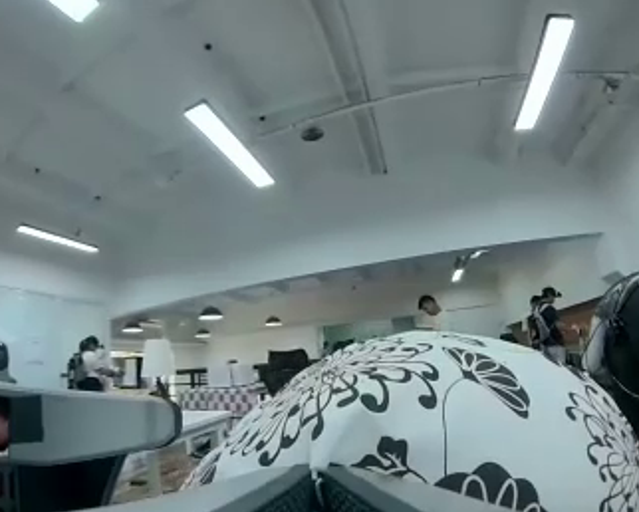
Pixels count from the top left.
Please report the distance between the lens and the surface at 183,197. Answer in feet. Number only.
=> 15.0
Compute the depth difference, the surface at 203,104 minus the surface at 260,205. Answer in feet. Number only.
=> -8.1
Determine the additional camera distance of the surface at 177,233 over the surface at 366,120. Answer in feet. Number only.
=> 5.5
